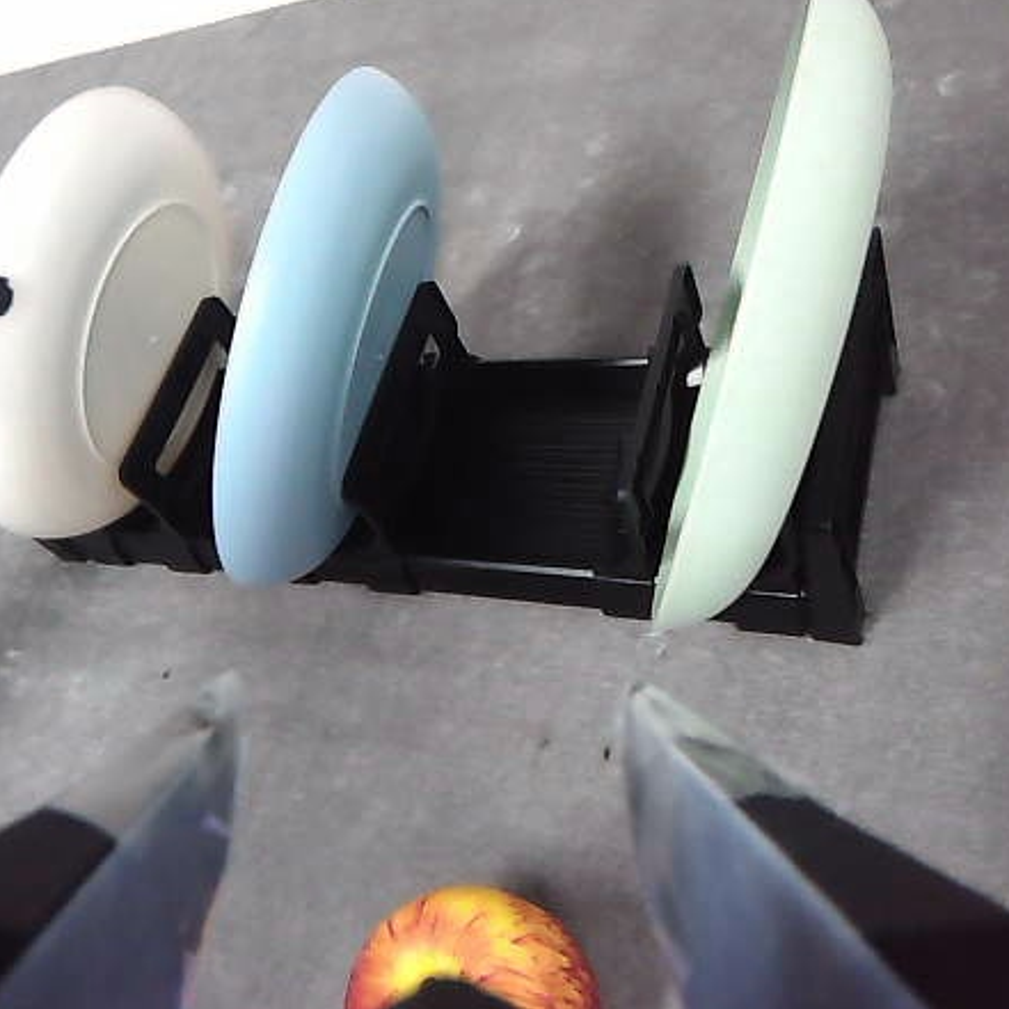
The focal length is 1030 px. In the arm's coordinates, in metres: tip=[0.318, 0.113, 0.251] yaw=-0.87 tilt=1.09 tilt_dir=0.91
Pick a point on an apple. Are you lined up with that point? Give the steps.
Apple: pixel (486, 939)
Where the gripper would land if lowered vertically: below the picture
Offset right in the picture ≈ -0.053 m
Offset up in the picture ≈ 0.025 m
Picture right, in the arm's axes = (cos(yaw), sin(yaw)) = (cos(-0.87), sin(-0.87)) = (0.645, -0.764)
Picture up, in the arm's axes = (-sin(yaw), cos(yaw)) = (0.764, 0.645)
Move = offset right * picture right + offset up * picture up = -0.053 * (0.645, -0.764) + 0.025 * (0.764, 0.645) = (-0.015, 0.057) m
New position = tip + move = (0.318, 0.113) + (-0.015, 0.057) = (0.303, 0.170) m
Distance to move = sqrt((-0.015)^2 + 0.057^2) = 0.059 m
Lined up (within 0.02 m)? 0.059 >= 0.02, so no
